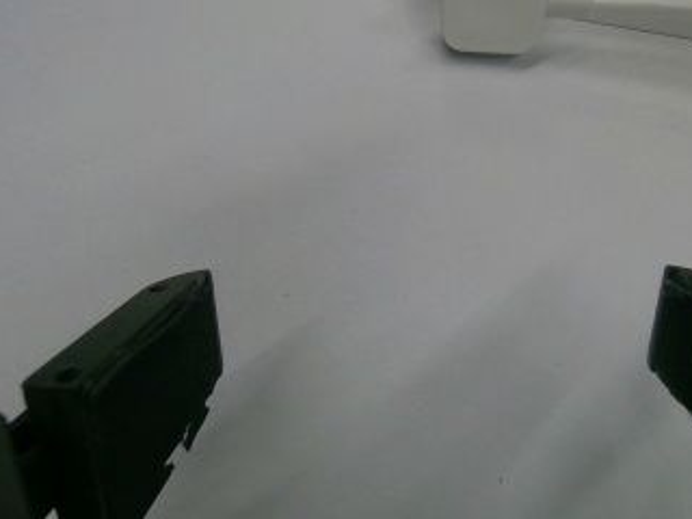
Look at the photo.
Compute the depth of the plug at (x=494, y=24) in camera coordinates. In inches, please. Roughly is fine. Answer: 7
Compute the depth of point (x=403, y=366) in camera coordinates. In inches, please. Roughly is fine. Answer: 5
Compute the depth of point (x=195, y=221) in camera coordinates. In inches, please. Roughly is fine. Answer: 6
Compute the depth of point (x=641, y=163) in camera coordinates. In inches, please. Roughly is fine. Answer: 6
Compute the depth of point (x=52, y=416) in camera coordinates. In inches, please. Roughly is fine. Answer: 2
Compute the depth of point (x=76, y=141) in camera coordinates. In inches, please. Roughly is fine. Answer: 6
